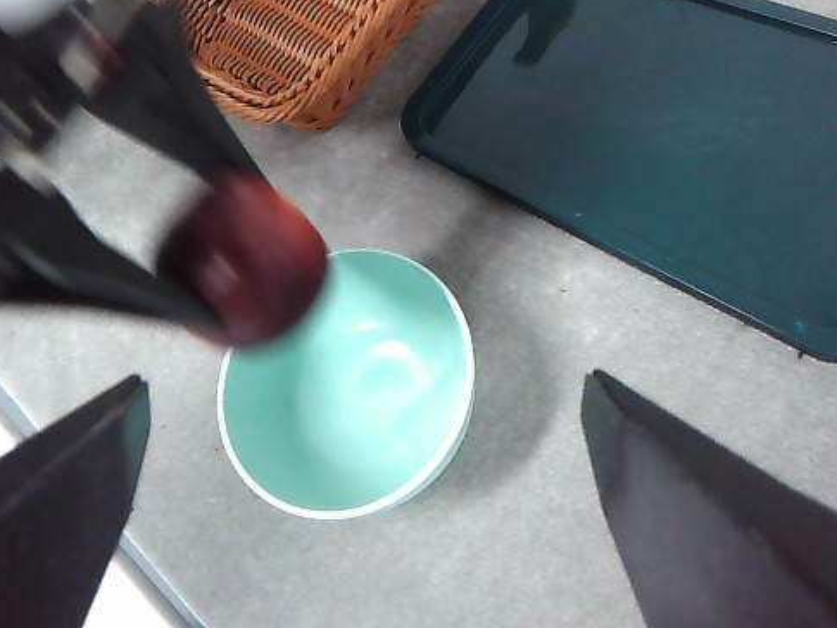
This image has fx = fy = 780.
left or right: which way does the plum located at (252, 259) go to reach the dark tray located at (679, 135)? Right.
The dark tray located at (679, 135) is the goal: which vertical direction on screen gets the plum located at (252, 259) there? Up.
The dark tray located at (679, 135) is staying where it is; to get the plum located at (252, 259) there, must it go farther from the camera or closer to it? Farther.
